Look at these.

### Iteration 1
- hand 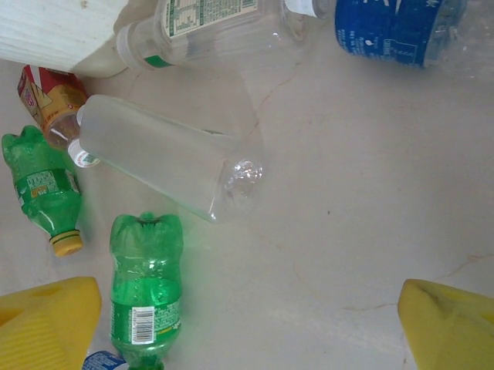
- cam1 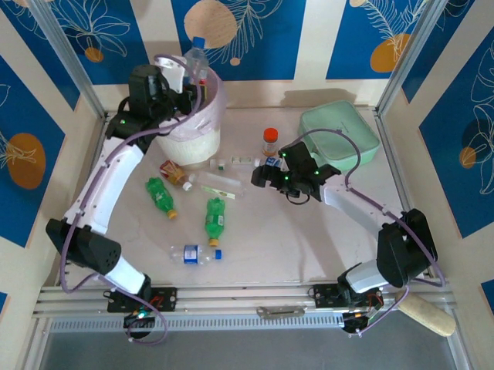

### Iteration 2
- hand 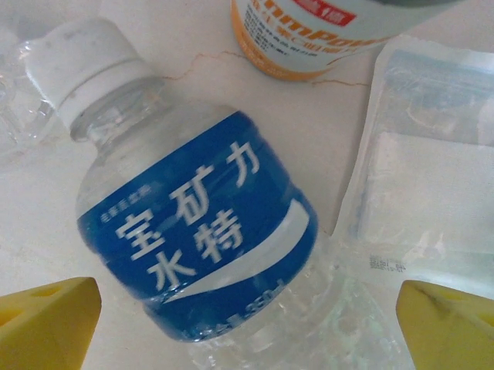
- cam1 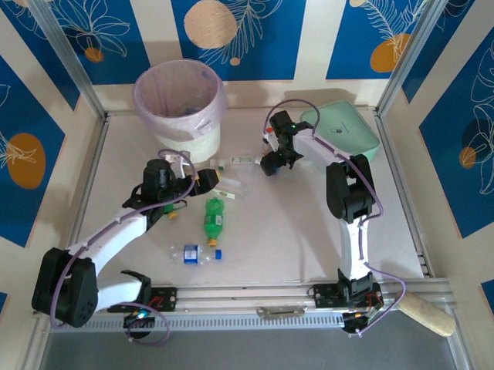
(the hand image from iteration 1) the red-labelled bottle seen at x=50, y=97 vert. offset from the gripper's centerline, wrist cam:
Up by 0.013 meters.
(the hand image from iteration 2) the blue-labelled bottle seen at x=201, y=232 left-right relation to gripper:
Left.
